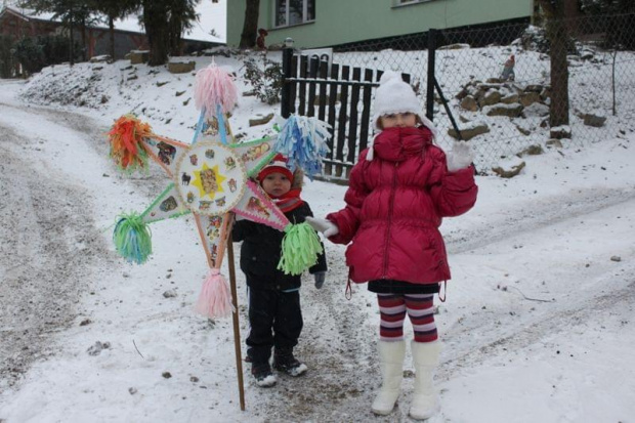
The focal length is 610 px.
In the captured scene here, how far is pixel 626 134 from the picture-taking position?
372 inches

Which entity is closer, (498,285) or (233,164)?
(233,164)

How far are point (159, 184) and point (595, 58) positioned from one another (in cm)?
864

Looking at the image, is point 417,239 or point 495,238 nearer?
point 417,239

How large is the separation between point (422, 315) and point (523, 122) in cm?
744

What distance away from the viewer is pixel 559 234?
19.6 ft

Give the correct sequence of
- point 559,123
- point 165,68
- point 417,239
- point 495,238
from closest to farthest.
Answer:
point 417,239 < point 495,238 < point 559,123 < point 165,68

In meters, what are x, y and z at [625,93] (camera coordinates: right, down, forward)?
(5.31, -2.03, 10.52)

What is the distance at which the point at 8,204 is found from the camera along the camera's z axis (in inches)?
254

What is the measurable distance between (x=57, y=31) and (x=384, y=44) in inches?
830

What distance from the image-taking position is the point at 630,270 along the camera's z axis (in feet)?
16.2

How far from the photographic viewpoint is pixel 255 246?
3453 mm

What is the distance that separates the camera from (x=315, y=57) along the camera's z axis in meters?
8.00

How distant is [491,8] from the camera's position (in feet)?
42.5

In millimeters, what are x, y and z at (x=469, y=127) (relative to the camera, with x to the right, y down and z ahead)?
(2318, -1280, 9289)

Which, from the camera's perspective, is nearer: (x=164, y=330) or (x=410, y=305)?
(x=410, y=305)

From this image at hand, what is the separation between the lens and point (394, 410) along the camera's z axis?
124 inches

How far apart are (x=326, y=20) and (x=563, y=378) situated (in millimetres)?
14774

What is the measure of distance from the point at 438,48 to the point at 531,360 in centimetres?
1061

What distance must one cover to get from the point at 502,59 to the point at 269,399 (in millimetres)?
9850

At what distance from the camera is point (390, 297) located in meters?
3.03

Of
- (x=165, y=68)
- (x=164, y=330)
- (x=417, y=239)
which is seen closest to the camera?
(x=417, y=239)

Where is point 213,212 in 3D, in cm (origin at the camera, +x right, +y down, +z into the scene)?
(-53, 1, 311)
